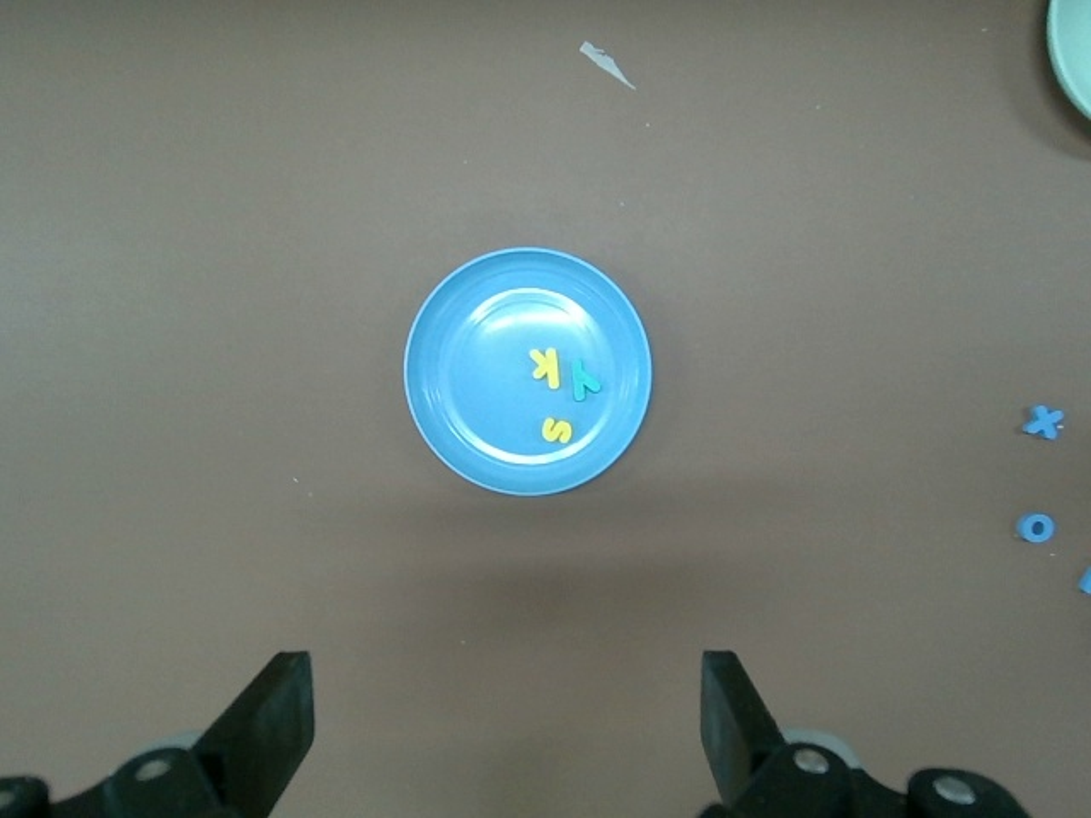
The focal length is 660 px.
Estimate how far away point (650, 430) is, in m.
0.550
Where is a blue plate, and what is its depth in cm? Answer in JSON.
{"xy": [529, 357], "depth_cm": 54.1}
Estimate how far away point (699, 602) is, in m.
0.561
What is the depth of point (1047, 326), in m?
0.530
